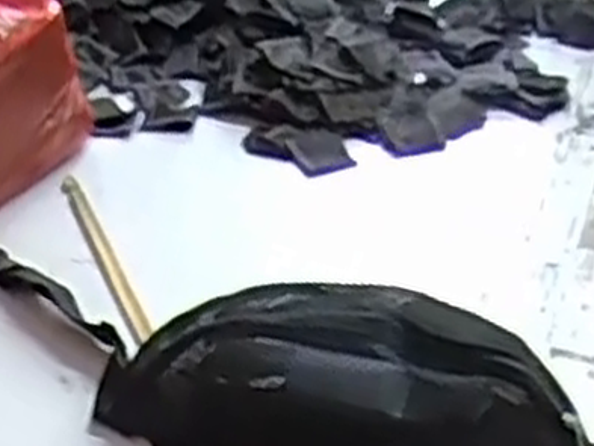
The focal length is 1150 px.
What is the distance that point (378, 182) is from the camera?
3.429ft

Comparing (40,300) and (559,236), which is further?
(559,236)

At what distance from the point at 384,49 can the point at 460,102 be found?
9.7 cm

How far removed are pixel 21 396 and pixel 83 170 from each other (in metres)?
0.332

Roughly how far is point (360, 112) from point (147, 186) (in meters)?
0.212

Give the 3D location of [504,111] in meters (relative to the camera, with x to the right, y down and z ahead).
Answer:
(0.193, -0.105, 1.108)

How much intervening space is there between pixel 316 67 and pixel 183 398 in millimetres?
466

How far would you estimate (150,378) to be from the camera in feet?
2.466

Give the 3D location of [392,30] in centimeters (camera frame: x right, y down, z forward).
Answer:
(9.9, -20.2, 122.6)

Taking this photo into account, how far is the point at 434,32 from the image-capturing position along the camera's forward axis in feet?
4.088

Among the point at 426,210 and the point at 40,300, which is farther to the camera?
the point at 426,210

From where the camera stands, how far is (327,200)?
104.9 centimetres

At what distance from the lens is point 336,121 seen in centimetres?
106.8

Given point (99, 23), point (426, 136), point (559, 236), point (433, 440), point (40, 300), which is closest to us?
point (433, 440)

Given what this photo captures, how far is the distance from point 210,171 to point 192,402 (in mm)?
377

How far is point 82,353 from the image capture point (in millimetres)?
804

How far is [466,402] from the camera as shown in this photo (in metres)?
0.711

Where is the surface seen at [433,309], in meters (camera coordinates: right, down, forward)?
(0.085, 0.054, 0.739)

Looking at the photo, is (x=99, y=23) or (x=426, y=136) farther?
(x=99, y=23)

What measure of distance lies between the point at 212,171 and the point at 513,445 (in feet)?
1.496

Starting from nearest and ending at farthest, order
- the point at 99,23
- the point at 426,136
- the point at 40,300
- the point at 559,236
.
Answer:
the point at 40,300
the point at 559,236
the point at 426,136
the point at 99,23

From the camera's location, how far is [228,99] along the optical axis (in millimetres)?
1107

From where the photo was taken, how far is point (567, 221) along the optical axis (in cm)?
96.6
